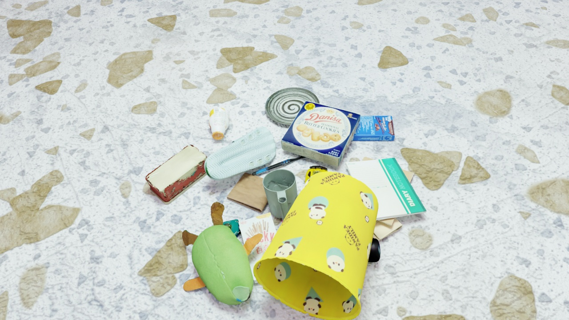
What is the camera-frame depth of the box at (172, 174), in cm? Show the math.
Edge pixels: (153, 192), (204, 153)
Actual span across the view ≈ 17.9 cm
Apparent span = √((204 - 153)² + (192 - 153)²) = 64 px
Focal length ≈ 410 px
Depth = focal length × actual span / apparent span = 410 × 17.9 / 64 = 114.7 cm
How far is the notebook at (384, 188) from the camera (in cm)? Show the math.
Edge pixels: (347, 163), (425, 211)
Actual span across the view ≈ 24.4 cm
Apparent span = √((425 - 347)² + (211 - 163)²) = 92 px
Depth = focal length × actual span / apparent span = 410 × 24.4 / 92 = 108.7 cm
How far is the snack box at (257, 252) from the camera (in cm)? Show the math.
Edge pixels: (239, 221), (253, 270)
Actual span across the view ≈ 12.5 cm
Apparent span = √((253 - 239)² + (270 - 221)²) = 51 px
Depth = focal length × actual span / apparent span = 410 × 12.5 / 51 = 100.5 cm
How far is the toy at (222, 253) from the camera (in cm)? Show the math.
Edge pixels: (220, 203), (221, 302)
Actual span across the view ≈ 23.3 cm
Apparent span = √((221 - 220)² + (302 - 203)²) = 99 px
Depth = focal length × actual span / apparent span = 410 × 23.3 / 99 = 96.5 cm
